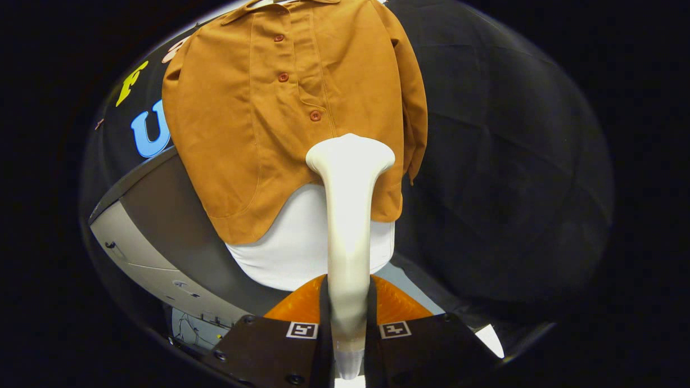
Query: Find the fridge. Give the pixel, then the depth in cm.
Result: not in this picture
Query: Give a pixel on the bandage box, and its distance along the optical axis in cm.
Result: not found
